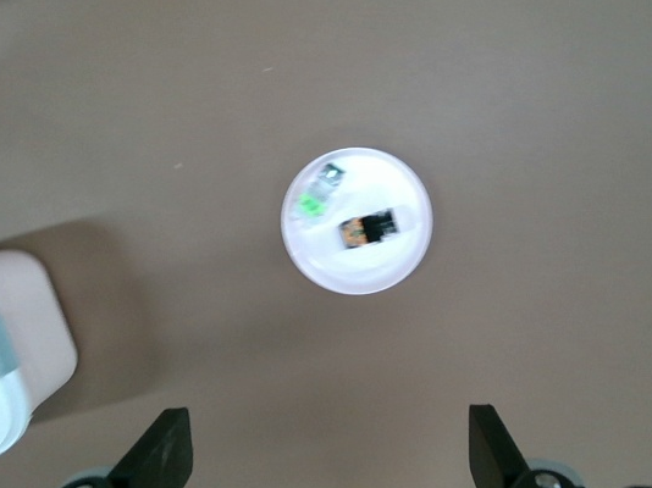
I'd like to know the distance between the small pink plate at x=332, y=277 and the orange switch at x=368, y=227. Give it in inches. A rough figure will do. ~3 in
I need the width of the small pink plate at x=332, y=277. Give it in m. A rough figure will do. ~0.19 m
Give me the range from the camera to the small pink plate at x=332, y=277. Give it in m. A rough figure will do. ~0.61 m
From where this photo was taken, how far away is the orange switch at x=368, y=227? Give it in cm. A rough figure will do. ~60 cm
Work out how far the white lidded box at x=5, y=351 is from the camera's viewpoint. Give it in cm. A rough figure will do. ~49 cm
